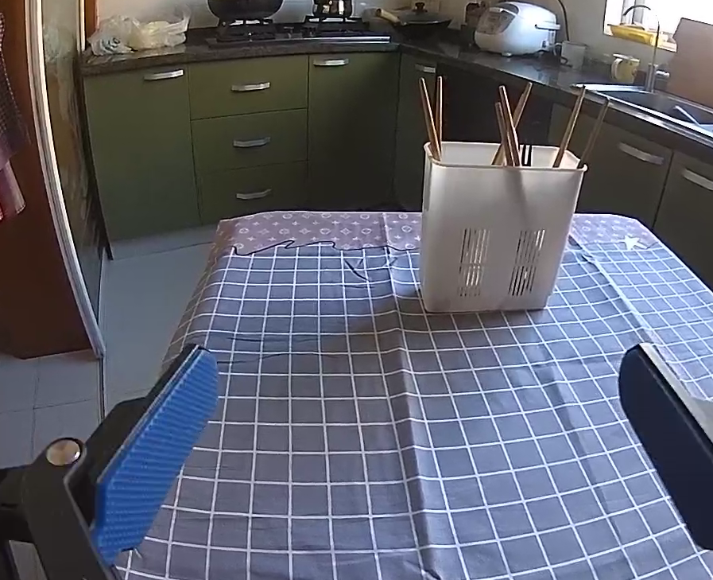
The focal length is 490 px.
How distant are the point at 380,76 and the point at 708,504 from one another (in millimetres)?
2005

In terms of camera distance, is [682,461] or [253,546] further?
[253,546]

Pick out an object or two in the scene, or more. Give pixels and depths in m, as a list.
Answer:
- caddy [501,227]: 0.422 m
- tablecloth [422,490]: 0.314 m

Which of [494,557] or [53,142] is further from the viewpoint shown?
[53,142]

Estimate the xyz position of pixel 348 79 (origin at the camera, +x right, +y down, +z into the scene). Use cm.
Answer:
(-4.5, -82.7, 182.0)

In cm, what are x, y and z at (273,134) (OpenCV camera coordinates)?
(-33.4, -59.9, 183.2)

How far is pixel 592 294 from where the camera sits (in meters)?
0.50

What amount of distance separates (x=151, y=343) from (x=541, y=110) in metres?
1.37

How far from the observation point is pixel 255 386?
39.6cm

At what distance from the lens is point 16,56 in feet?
2.84

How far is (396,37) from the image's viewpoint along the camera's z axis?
1841mm

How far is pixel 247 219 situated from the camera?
0.64m

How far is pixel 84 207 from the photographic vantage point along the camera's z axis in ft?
4.89

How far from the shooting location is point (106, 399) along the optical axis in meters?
1.26

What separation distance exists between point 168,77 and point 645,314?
5.446ft

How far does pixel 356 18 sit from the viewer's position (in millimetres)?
2040

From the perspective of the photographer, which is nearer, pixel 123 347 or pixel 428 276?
pixel 428 276

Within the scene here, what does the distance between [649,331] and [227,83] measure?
1639 mm
